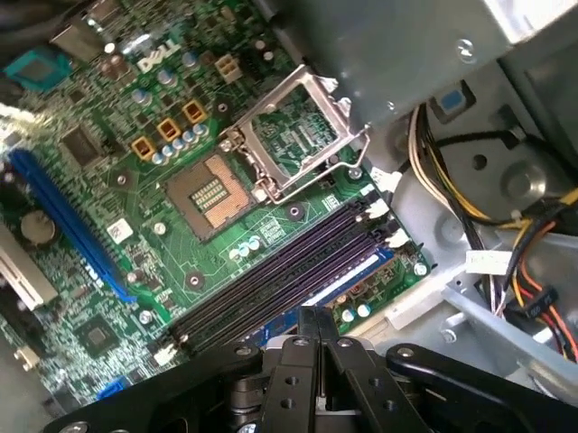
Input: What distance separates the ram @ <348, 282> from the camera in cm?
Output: 19.2 cm
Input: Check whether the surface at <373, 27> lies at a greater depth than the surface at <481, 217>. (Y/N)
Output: N
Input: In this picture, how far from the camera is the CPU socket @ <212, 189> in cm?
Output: 21.6 cm
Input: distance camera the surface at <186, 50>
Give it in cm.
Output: 20.8 cm
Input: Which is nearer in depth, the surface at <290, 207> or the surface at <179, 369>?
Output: the surface at <179, 369>
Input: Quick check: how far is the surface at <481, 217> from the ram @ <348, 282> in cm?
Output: 9.4 cm
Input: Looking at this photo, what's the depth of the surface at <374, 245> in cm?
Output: 21.3 cm
